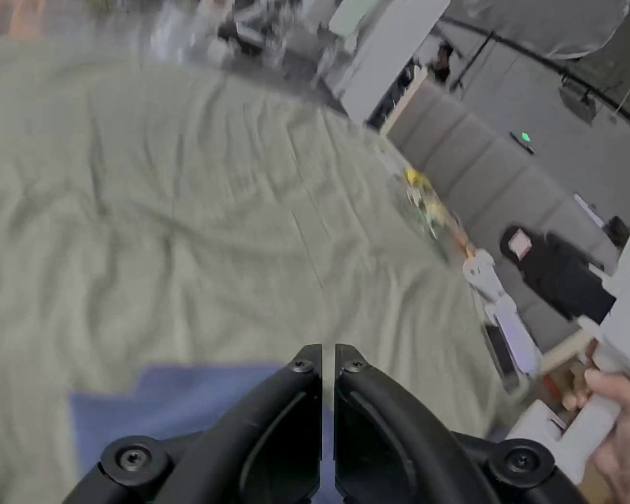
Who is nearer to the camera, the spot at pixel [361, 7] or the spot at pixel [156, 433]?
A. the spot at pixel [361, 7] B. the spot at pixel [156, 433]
B

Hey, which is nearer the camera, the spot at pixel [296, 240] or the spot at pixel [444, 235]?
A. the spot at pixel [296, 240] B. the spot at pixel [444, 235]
A

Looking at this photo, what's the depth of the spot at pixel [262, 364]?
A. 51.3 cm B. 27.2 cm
B

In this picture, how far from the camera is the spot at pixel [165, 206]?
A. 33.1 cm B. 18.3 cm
A

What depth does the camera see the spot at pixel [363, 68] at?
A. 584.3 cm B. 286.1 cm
B

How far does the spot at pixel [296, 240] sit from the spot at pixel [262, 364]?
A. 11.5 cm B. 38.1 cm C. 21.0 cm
C

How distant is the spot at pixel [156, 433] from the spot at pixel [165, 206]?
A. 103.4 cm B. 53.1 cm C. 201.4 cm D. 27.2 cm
D

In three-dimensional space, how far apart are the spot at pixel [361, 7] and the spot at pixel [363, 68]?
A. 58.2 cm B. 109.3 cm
B

